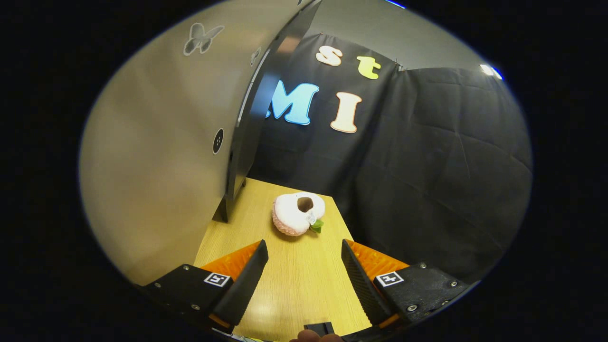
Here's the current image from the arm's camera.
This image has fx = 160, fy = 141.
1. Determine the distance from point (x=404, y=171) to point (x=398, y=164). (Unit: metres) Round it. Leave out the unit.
0.06
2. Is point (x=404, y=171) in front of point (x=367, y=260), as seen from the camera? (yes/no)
No
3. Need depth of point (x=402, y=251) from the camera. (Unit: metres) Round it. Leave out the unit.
0.55
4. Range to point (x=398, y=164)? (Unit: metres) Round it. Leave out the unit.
0.73
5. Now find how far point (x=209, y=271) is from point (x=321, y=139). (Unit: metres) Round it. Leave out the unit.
0.85
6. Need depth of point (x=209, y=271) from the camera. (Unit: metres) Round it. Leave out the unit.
0.07
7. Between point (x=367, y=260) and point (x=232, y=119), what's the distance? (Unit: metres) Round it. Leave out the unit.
0.30
